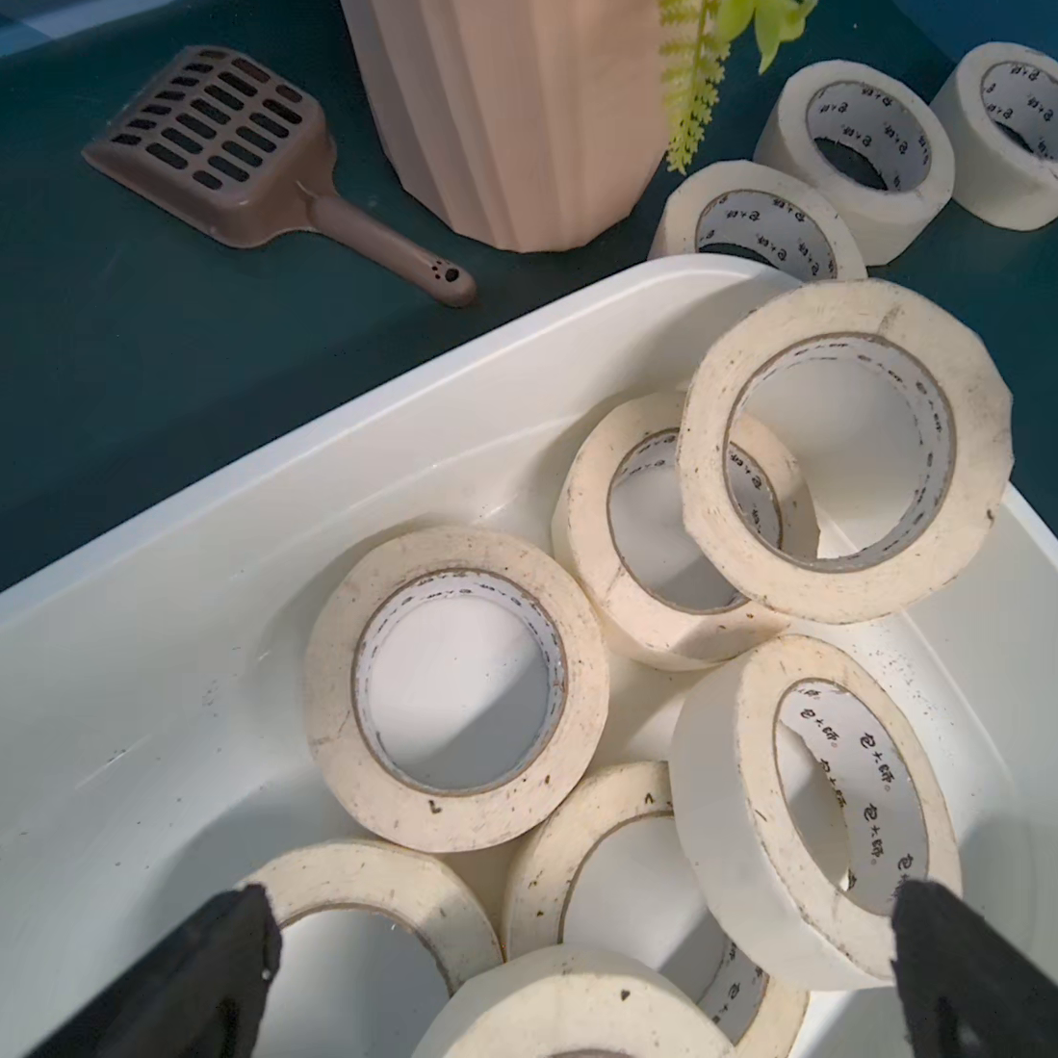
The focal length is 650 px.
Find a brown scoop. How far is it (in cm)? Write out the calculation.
Location: (217, 145)
Edges: (139, 93), (474, 293)
Size in pixels = √((474 − 139)² + (293 − 93)²) = 390 px
Actual size ≈ 17.9 cm
Distance from the camera = focal length × actual size / size in pixels = 650 × 17.9 / 390 = 29.8 cm
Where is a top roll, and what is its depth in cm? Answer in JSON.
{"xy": [1019, 113], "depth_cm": 42.2}
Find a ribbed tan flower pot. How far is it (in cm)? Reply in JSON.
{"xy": [505, 37], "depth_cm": 22.4}
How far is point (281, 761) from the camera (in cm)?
25.0
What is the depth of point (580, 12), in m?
0.211
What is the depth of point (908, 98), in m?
0.387
